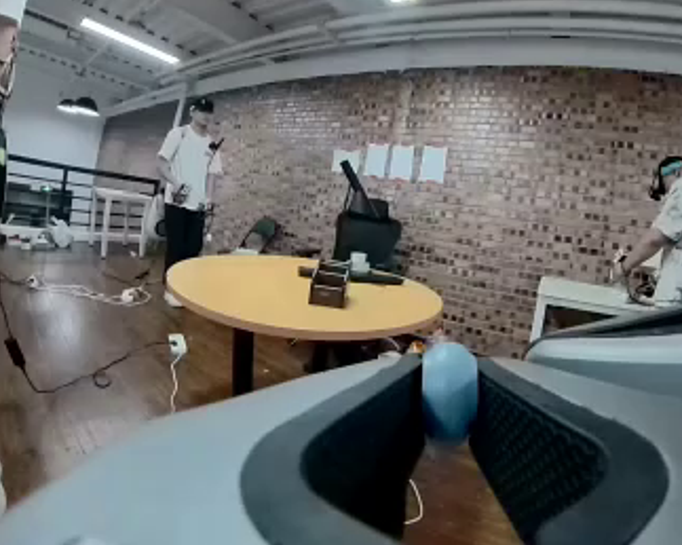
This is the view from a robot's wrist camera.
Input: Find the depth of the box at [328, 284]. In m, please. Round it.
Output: Measured from the camera, the box at [328, 284] is 1.0m away.
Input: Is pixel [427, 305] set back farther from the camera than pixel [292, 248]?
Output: Nope.
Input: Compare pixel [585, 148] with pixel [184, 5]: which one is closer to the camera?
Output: Of the two, pixel [585, 148] and pixel [184, 5], the one nearest the camera is pixel [585, 148].
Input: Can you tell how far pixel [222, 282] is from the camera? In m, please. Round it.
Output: From the viewpoint of this photo, pixel [222, 282] is 1.1m away.
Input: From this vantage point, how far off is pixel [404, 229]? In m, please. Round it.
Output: Pixel [404, 229] appears at a camera distance of 2.6m.
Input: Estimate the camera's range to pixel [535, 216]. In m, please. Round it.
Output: From the viewpoint of this photo, pixel [535, 216] is 2.0m away.
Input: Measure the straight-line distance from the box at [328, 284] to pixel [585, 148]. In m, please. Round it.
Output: Straight-line distance, the box at [328, 284] to pixel [585, 148]: 2.0m.
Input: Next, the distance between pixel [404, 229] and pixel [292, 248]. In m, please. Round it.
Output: Pixel [292, 248] lies at a distance from pixel [404, 229] of about 1.3m.
